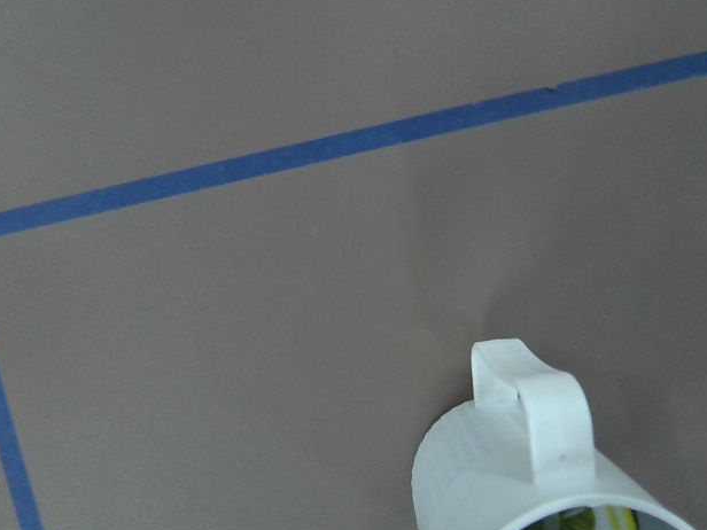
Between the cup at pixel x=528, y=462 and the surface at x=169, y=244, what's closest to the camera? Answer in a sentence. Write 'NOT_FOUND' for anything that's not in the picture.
Between the cup at pixel x=528, y=462 and the surface at x=169, y=244, the one more in the foreground is the cup at pixel x=528, y=462.
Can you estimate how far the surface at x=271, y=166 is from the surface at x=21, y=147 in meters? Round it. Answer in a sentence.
As the crow flies, the surface at x=21, y=147 to the surface at x=271, y=166 is 0.11 metres.
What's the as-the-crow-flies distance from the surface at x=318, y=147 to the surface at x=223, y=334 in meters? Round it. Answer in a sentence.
The estimated distance from the surface at x=223, y=334 to the surface at x=318, y=147 is 0.09 metres.
